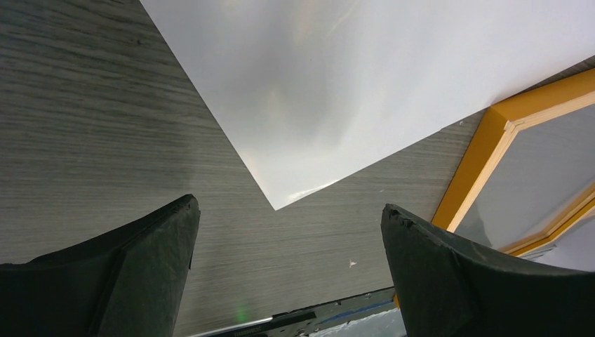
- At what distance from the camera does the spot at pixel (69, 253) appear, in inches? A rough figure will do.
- 3 in
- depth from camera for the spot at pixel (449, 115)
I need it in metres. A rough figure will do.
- 0.20 m
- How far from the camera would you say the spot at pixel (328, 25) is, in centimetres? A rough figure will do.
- 12 cm
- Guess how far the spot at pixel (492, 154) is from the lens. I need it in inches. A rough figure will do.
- 9 in
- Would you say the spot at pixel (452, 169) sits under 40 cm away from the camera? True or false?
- true
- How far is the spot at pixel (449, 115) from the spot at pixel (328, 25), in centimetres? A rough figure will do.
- 12 cm
